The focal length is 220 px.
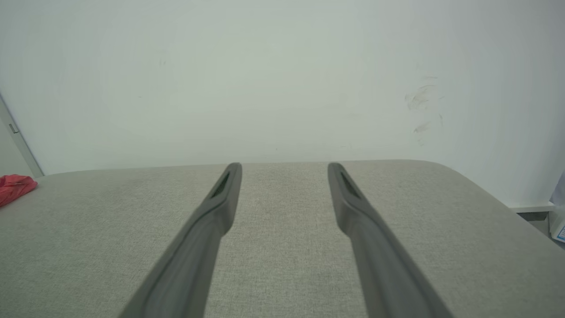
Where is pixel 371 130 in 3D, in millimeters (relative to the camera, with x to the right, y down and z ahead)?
(271, -78, 652)

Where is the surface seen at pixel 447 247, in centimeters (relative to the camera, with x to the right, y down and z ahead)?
(21.0, 11.7, 26.4)

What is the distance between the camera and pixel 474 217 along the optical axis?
310 millimetres

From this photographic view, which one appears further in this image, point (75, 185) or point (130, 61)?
point (130, 61)

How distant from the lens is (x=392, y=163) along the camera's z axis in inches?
19.17

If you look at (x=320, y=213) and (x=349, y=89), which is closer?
(x=320, y=213)

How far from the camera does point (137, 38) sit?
597 millimetres

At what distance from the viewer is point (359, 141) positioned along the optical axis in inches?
26.36

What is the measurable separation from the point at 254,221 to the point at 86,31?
75.9 cm

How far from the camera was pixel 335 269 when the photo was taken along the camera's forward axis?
9.58 inches

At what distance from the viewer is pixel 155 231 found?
308mm

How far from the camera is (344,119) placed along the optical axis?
645 millimetres

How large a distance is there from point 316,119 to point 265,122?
0.507ft

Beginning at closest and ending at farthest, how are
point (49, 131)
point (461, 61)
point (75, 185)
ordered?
point (75, 185), point (461, 61), point (49, 131)

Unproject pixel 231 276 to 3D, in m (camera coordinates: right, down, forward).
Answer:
(-0.057, 0.137, 0.240)

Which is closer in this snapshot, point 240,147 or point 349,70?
point 349,70

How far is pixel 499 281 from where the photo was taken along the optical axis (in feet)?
0.715

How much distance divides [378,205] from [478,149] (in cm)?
56.4

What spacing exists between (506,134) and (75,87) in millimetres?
1364

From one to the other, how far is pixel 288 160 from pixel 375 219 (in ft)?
2.092

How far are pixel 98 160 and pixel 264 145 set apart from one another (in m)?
0.622

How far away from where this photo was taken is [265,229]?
0.987ft

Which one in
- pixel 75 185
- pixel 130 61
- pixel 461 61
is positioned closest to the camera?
pixel 75 185
